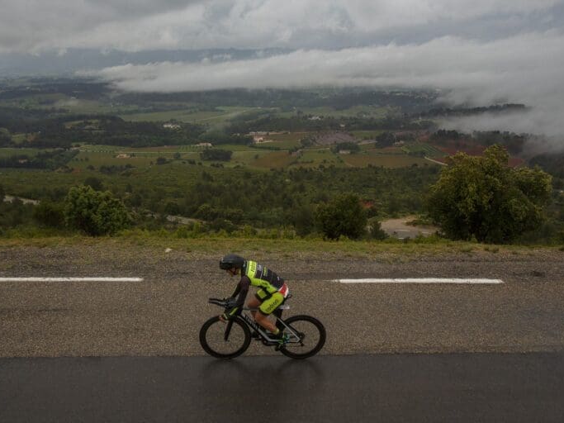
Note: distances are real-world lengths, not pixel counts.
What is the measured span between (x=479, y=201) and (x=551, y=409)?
60.2 ft

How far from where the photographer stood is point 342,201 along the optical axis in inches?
1230

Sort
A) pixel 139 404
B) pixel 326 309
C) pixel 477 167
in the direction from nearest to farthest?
1. pixel 139 404
2. pixel 326 309
3. pixel 477 167

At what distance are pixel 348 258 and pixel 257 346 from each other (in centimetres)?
447

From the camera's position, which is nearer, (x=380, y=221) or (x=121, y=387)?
(x=121, y=387)

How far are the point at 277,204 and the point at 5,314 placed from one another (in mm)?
68933

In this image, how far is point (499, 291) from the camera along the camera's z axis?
345 inches

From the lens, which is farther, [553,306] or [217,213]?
[217,213]

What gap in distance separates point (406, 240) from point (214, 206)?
58.6 meters

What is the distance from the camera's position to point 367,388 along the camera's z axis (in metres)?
5.67

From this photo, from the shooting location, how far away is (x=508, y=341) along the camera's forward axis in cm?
688

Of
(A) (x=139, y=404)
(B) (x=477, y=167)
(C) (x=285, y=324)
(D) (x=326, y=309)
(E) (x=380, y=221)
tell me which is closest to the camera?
(A) (x=139, y=404)

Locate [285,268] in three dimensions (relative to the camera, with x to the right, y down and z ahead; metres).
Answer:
(0.08, 1.36, 9.82)

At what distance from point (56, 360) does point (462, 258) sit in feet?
30.5

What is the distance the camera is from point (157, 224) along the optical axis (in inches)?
2078

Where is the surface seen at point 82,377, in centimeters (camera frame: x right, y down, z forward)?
(-281, 234, 578)

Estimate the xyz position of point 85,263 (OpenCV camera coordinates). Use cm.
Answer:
(-471, 126, 979)

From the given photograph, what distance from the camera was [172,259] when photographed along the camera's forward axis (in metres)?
10.2

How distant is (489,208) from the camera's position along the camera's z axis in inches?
886

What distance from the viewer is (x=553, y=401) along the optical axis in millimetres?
5527

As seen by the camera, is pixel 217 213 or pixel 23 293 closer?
pixel 23 293

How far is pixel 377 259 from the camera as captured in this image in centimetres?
1043

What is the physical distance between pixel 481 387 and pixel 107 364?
5321 mm
